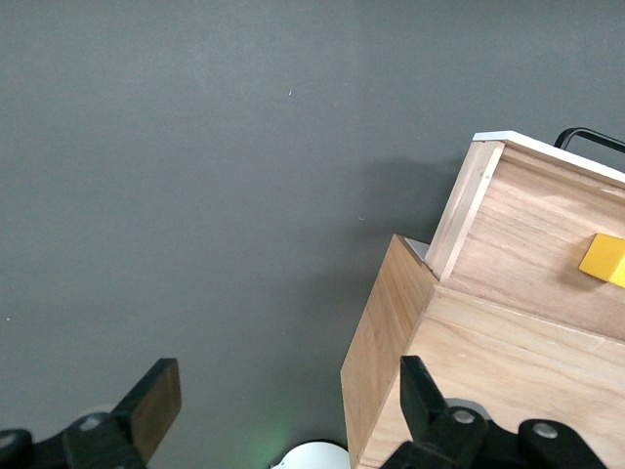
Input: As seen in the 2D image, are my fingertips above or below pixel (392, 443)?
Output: Above
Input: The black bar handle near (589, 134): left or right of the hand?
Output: Right
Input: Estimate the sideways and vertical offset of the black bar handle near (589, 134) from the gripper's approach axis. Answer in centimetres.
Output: 29.7 cm right, then 15.1 cm up
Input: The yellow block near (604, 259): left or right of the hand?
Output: Right
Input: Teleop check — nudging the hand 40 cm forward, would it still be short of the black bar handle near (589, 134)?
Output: No
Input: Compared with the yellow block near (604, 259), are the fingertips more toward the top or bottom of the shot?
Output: Bottom
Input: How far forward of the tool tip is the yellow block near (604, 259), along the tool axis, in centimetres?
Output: 26.4 cm
